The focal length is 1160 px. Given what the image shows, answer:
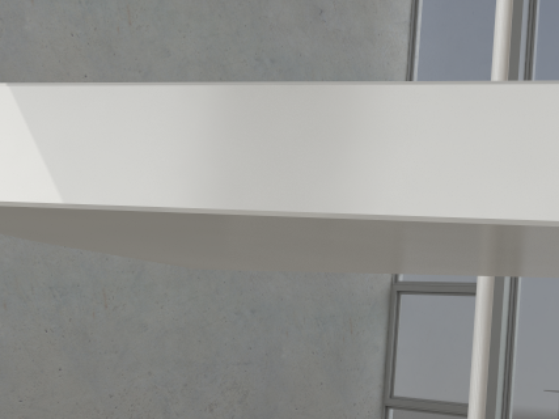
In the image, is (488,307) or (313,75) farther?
(313,75)

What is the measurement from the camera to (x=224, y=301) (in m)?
6.65

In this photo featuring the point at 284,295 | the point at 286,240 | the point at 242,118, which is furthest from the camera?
the point at 284,295

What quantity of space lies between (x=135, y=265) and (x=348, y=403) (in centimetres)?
202

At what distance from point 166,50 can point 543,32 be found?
2.47 metres

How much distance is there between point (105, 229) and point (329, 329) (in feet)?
22.2

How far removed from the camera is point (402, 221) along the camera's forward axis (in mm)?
498

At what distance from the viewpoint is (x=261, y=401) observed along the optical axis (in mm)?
6854

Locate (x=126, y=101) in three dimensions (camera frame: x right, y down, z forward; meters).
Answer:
(-0.07, -0.05, 0.54)

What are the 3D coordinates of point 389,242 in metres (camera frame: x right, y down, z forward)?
(0.06, 0.02, 0.59)

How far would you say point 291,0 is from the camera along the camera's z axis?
281 inches

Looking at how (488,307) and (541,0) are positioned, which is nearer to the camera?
(488,307)

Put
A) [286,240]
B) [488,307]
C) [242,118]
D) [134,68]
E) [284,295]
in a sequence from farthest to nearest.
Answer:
[284,295], [134,68], [488,307], [286,240], [242,118]

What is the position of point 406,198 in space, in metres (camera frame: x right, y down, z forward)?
(0.05, 0.00, 0.49)

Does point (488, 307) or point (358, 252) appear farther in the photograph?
point (488, 307)

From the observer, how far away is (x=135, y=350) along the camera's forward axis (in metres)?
6.15

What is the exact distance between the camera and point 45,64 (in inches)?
228

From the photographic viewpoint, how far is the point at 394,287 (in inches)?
307

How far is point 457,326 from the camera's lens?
7.47m

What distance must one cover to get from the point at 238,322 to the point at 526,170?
20.7ft

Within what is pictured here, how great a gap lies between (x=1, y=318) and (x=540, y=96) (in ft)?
17.3

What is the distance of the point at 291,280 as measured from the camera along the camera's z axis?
7.08 metres

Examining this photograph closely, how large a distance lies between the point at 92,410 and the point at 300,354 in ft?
5.37
